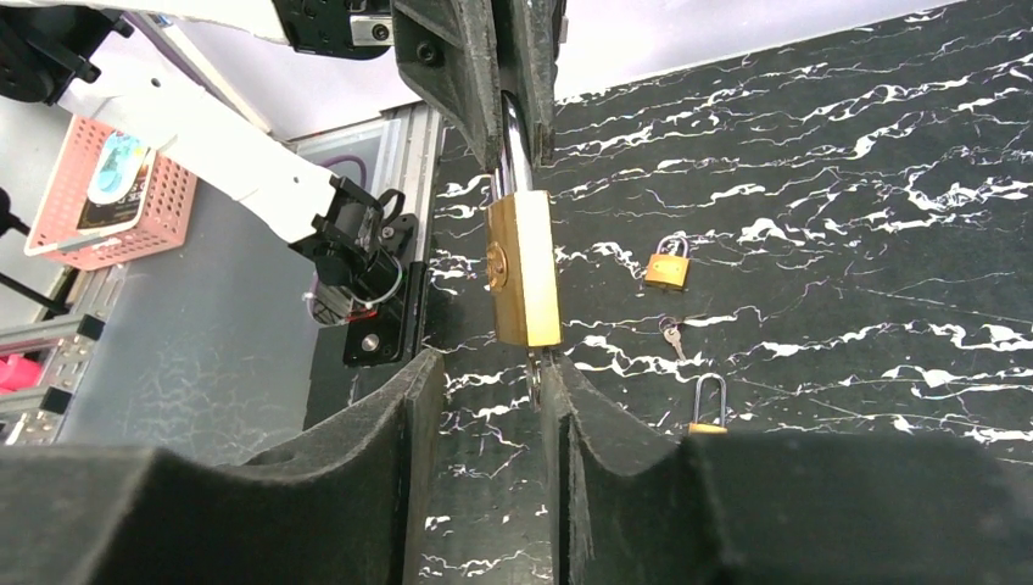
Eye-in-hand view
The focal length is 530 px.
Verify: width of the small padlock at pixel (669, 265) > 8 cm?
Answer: No
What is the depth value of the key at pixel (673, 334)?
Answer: Maybe 48.6 cm.
